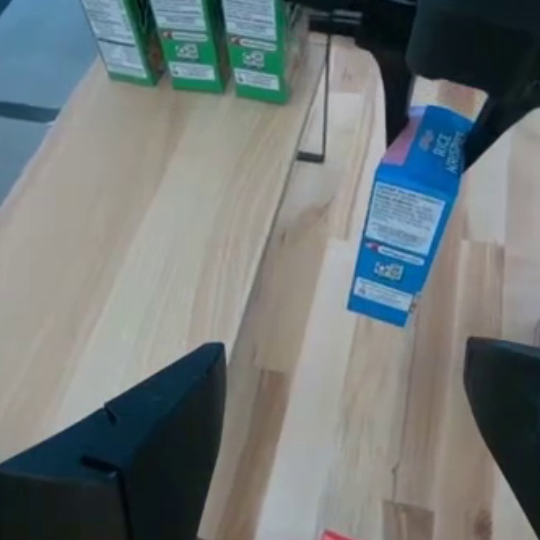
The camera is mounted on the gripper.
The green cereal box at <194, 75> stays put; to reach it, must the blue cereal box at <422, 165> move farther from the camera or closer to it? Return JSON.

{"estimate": "farther"}

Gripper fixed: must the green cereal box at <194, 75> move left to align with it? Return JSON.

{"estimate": false}

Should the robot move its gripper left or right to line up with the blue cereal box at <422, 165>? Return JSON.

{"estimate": "right"}

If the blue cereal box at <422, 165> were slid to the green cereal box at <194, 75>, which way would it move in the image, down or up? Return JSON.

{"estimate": "up"}

